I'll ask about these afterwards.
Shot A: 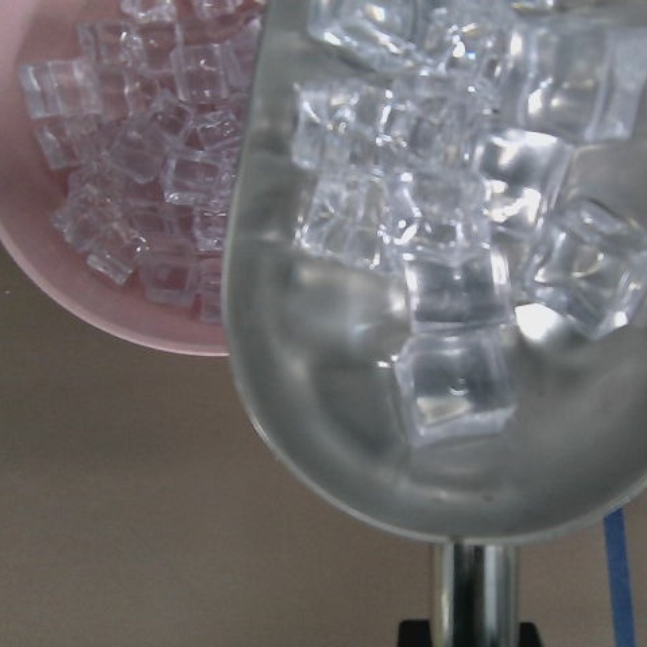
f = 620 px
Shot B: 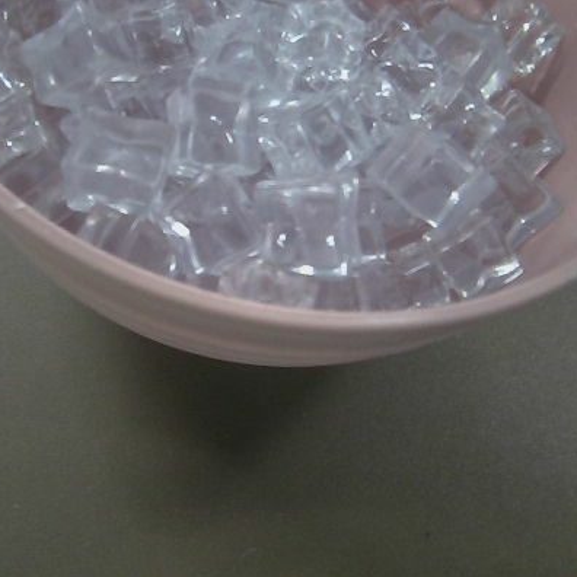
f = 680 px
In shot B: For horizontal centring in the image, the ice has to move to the right.
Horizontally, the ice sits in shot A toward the right.
